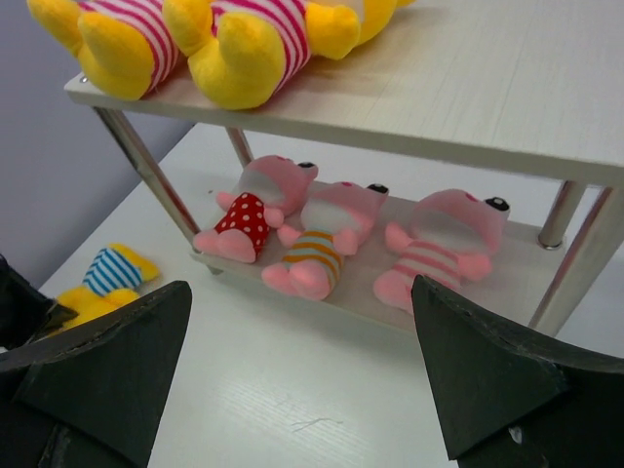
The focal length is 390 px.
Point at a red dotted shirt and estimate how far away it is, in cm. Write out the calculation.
Pixel: (244, 216)
Edge pixels: (229, 209), (268, 233)
Span in the image = sqrt((268 - 229)^2 + (233 - 209)^2) = 46 px
Actual span ≈ 6.4 cm
Distance = focal length * actual span / span in the image = 390 * 6.4 / 46 = 54.3 cm
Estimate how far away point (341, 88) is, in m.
0.28
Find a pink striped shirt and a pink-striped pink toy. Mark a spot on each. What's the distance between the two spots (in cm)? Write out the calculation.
Pink striped shirt: pixel (425, 258), depth ≈ 42.7 cm
Pink-striped pink toy: pixel (453, 238), depth ≈ 42.6 cm
Difference in the image plane ≈ 3.9 cm
Depth difference = 42.7 - 42.6 = 0.1 cm
Total distance = sqrt(difference in the image plane^2 + depth difference^2) = sqrt(3.9^2 + 0.1^2) = 3.9 cm
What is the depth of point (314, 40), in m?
0.26
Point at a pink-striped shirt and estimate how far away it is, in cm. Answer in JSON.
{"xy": [139, 14], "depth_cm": 28.9}
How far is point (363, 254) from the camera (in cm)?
52.5
